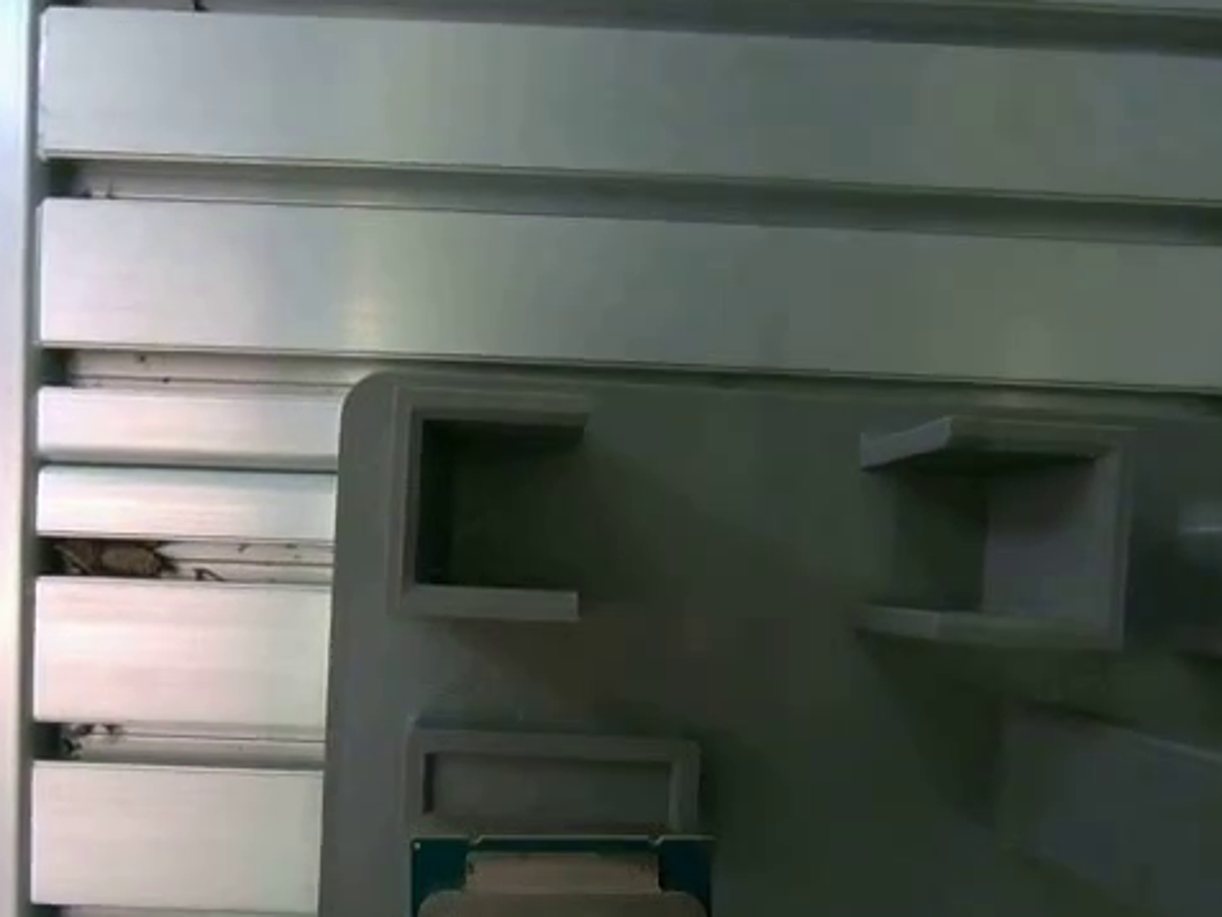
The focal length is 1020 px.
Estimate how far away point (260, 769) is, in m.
0.216
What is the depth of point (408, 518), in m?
0.172
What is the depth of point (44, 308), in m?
0.212
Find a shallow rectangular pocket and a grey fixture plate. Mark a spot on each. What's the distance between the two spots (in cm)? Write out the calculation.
Shallow rectangular pocket: at (549, 782), depth ≈ 19.9 cm
Grey fixture plate: at (836, 728), depth ≈ 21.1 cm
Difference in the image plane ≈ 6.1 cm
Depth difference = 21.1 - 19.9 = 1.2 cm
Distance = √(difference in the image plane² + depth difference²) = √(6.1² + 1.2²) = 6.2 cm
